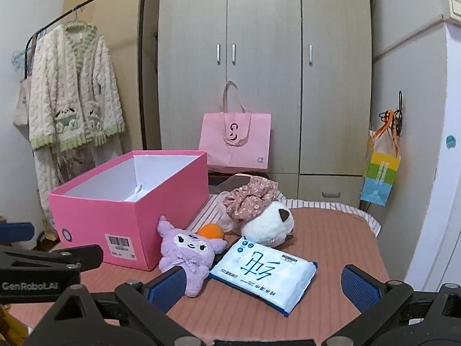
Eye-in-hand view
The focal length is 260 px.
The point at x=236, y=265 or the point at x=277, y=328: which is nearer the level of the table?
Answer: The point at x=277, y=328.
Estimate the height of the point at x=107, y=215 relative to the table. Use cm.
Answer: 9.2 cm.
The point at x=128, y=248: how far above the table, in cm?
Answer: 4.2 cm.
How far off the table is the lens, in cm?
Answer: 23.3 cm.
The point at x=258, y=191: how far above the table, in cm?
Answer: 9.5 cm.
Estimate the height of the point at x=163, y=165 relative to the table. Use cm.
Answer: 8.2 cm.
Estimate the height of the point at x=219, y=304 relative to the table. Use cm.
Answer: 0.0 cm.
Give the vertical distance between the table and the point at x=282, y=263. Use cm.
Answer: 2.9 cm.
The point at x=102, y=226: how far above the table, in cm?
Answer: 7.3 cm.
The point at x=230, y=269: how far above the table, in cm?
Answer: 1.8 cm.
